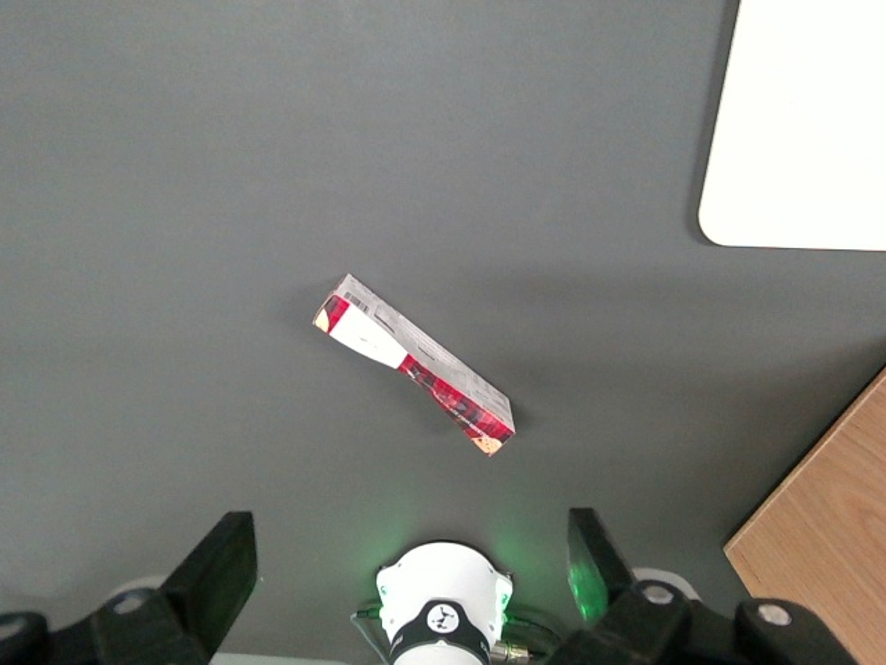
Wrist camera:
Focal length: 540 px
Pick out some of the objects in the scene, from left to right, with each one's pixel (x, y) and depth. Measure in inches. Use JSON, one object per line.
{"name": "red and white box", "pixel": [352, 313], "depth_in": 20.3}
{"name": "white rectangular board", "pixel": [798, 158], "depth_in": 20.5}
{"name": "wooden block", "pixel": [818, 542], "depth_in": 22.7}

